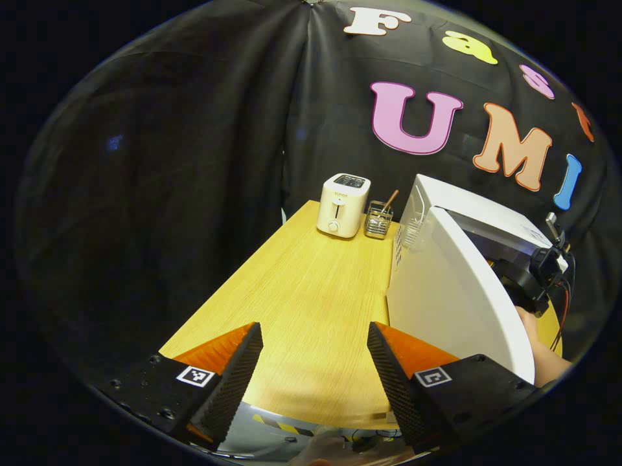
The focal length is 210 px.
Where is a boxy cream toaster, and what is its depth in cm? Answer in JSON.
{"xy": [344, 196], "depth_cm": 52.8}
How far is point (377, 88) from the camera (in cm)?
52.8
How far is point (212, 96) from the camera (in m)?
0.343
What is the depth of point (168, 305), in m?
0.433
